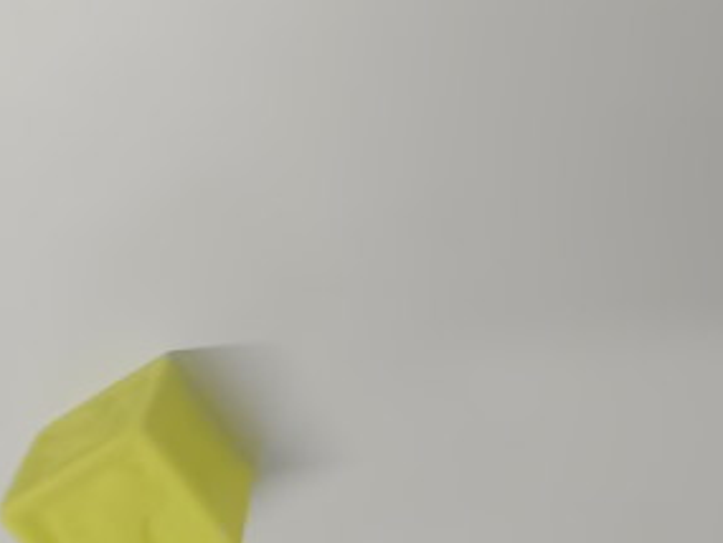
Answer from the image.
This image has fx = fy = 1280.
> Give a pixel on a small yellow plastic cube, and its distance along the optical axis in m.
<128, 496>, 0.410 meters
> Where in the image do you see a plain pale grey table, and how far from the camera (in m)?
<627, 77>, 0.412 meters
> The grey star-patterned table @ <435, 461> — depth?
grey star-patterned table not visible
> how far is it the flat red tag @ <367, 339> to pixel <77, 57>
not in the image
